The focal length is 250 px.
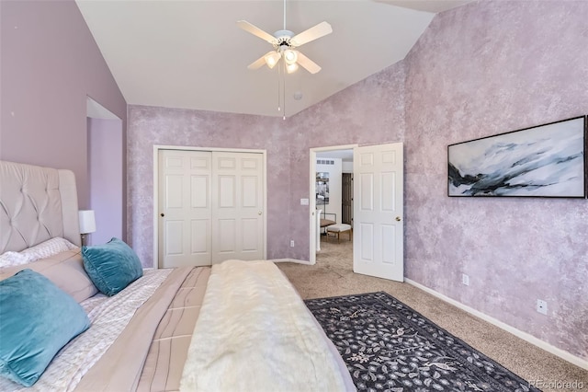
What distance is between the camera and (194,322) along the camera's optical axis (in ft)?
4.09

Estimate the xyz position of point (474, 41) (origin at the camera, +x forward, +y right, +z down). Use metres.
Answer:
(2.56, 1.84, -1.57)

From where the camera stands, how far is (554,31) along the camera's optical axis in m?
1.94

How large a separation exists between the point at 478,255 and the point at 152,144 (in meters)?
4.56

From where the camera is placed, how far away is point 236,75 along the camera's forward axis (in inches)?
140

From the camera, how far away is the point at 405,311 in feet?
8.57

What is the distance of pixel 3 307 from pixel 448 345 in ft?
8.77

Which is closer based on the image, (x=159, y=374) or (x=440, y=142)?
(x=159, y=374)

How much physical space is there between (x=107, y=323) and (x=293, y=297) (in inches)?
37.0

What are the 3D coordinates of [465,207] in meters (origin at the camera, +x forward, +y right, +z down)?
(2.72, 1.86, 0.12)

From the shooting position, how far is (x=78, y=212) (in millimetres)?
2230

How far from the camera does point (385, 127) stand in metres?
3.71

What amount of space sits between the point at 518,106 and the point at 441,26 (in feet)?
4.72

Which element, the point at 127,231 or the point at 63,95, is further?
the point at 127,231

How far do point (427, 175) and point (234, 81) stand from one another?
2.97 meters

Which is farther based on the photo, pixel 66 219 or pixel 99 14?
pixel 99 14

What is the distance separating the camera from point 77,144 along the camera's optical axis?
2.48 meters

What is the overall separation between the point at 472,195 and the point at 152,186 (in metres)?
4.29

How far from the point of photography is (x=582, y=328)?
181cm

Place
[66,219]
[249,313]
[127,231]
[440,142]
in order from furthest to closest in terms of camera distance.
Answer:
1. [127,231]
2. [440,142]
3. [66,219]
4. [249,313]

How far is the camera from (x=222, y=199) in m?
4.31

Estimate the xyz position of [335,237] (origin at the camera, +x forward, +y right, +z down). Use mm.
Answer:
(6805, 1134, 1134)

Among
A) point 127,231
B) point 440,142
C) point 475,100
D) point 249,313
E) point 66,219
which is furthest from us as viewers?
point 127,231
